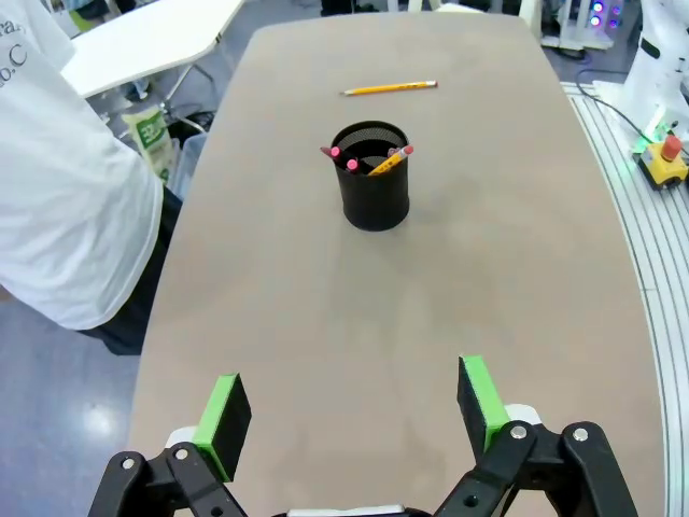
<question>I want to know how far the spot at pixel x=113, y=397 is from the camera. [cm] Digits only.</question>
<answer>139</answer>
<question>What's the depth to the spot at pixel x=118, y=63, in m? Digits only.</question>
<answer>0.85</answer>
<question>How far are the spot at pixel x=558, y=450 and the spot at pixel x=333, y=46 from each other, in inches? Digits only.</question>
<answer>30</answer>
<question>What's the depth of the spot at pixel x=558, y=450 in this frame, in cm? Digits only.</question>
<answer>9</answer>
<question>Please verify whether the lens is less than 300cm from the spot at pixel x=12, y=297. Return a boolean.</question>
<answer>true</answer>
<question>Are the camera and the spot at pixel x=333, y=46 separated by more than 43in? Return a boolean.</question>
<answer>false</answer>
